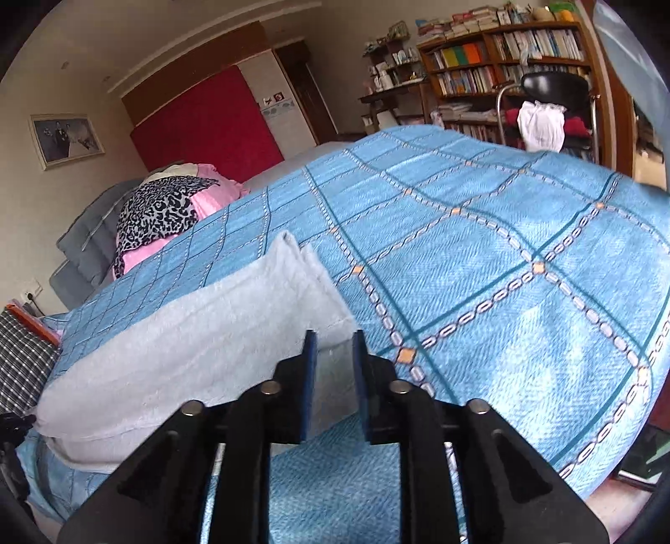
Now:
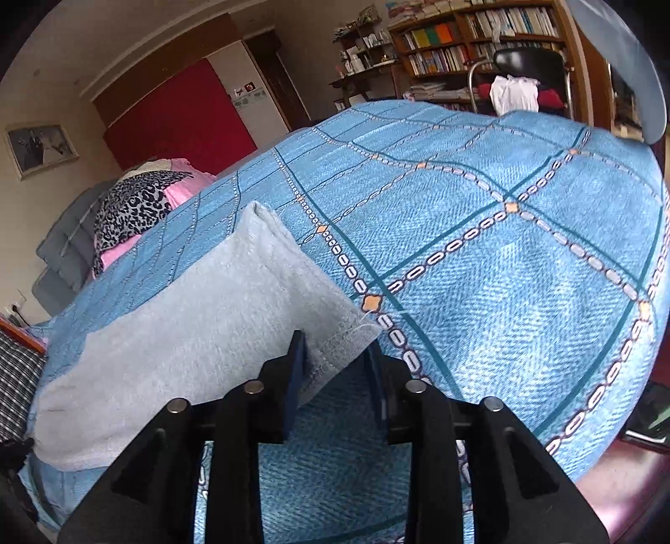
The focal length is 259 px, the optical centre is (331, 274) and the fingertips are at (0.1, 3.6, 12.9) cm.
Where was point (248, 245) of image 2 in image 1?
[277, 270]
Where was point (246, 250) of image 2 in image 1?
[275, 274]
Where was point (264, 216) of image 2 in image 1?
[295, 246]
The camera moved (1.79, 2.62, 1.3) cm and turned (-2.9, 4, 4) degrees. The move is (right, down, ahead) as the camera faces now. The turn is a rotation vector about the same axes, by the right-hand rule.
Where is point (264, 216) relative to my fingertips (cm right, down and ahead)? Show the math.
Same point in image 1: (295, 246)
Lens distortion: too large to triangulate
Depth by eye ~ 24.7 cm
Right of the camera ~ -6.7 cm
Down from the camera ~ -5.8 cm
Offset = (right, down, depth) - fingertips = (-6.7, -5.8, 24.7) - (0.1, 3.6, 12.9) = (-6.8, -9.4, 11.8) cm
Would closing now pinch that exact spot? no
